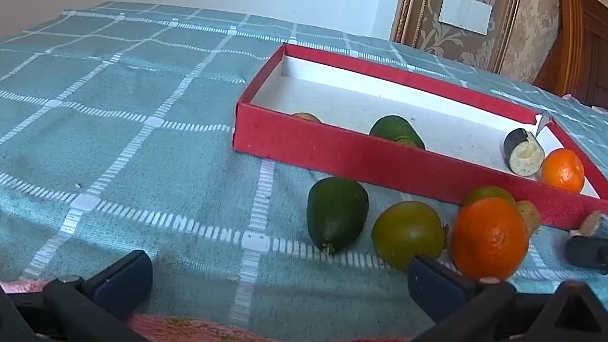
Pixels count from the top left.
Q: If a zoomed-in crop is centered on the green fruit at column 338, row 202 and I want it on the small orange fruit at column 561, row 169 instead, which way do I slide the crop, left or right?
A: right
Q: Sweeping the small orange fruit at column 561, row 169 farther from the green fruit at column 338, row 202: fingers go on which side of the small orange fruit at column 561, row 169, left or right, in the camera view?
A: left
